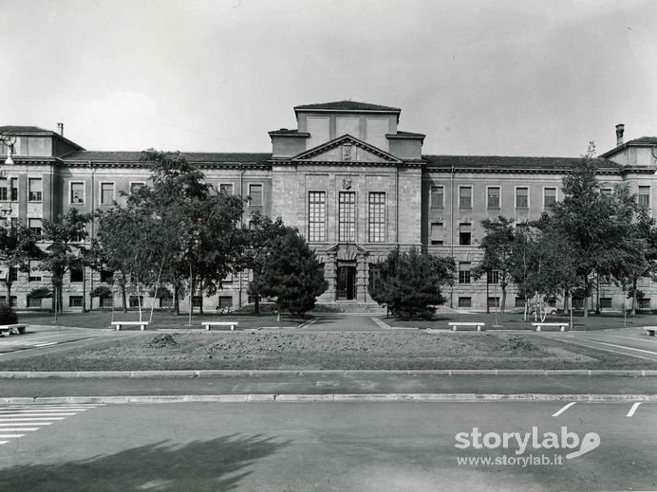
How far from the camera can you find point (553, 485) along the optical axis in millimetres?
6553

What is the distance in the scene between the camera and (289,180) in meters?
55.0

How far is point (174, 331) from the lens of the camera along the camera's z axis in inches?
1103

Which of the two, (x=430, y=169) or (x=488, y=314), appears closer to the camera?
(x=488, y=314)

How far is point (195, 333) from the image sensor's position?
88.1ft

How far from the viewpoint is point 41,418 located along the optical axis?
32.2 ft

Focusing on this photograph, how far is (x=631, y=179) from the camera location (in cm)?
5722

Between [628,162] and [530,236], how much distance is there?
28.9 meters

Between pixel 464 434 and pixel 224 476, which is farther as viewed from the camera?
pixel 464 434

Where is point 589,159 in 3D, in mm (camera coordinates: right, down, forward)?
(22472, -7451, 47013)

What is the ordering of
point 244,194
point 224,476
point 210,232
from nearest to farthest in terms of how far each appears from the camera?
point 224,476 → point 210,232 → point 244,194

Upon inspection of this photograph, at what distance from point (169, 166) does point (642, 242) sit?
125 ft

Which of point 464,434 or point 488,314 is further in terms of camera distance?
point 488,314

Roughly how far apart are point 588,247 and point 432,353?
31.2m

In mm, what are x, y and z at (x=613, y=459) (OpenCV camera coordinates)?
(3866, 2895, 7388)

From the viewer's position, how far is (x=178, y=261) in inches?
1297

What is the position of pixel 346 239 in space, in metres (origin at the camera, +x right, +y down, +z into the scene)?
(1.76, -0.67, 54.81)

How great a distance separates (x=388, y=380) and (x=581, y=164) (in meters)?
40.4

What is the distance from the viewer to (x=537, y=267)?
33.7m

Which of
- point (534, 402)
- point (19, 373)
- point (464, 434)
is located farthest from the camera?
point (19, 373)

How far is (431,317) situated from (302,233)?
2100 centimetres

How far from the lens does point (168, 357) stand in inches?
665

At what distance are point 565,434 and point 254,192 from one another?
50586mm
